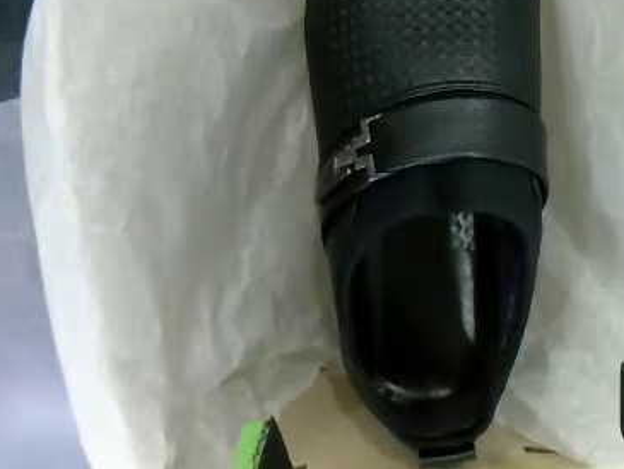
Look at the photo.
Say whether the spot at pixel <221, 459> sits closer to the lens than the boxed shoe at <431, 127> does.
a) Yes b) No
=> b
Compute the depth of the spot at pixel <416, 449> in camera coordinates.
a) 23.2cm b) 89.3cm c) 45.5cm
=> a
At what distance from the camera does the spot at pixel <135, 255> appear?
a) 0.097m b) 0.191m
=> b
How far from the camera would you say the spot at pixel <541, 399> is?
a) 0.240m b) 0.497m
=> a
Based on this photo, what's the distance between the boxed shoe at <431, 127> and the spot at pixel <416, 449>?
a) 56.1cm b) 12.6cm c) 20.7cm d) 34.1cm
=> b
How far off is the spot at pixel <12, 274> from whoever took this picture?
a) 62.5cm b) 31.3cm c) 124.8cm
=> c
